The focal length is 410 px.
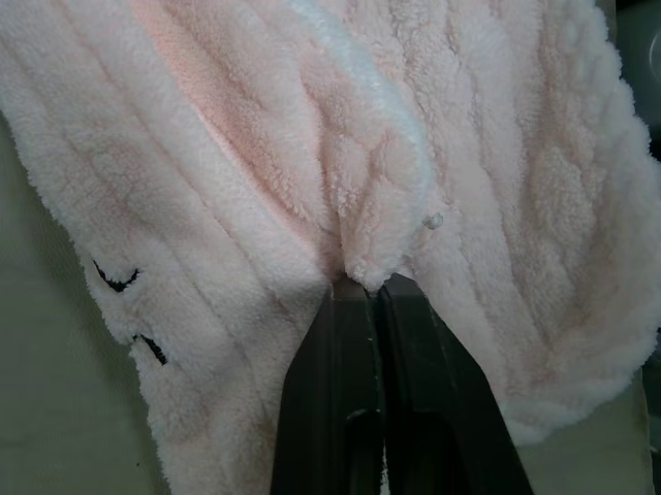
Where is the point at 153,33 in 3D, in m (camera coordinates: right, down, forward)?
(-0.037, -0.045, 0.084)

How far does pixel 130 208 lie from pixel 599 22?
0.112 m

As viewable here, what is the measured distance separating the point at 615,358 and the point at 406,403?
5.8 cm

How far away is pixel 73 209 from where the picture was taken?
8.1 cm

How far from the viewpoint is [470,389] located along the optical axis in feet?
0.202

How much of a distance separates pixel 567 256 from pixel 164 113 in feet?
0.311

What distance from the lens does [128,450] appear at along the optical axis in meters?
0.095

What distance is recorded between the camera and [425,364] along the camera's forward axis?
0.065 metres

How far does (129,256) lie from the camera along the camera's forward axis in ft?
0.274

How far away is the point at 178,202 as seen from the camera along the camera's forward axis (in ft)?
0.276

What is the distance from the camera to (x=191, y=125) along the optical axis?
86 millimetres

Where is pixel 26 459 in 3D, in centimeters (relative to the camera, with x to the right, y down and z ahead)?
(-7.2, 5.0, 9.6)

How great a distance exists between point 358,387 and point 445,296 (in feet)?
0.145

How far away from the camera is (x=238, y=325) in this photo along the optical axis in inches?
3.41

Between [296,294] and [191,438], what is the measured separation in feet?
0.126

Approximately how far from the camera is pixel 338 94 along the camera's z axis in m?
0.088

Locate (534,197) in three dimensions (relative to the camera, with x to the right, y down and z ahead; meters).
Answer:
(0.049, -0.012, 0.096)

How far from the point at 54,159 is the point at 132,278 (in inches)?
1.12
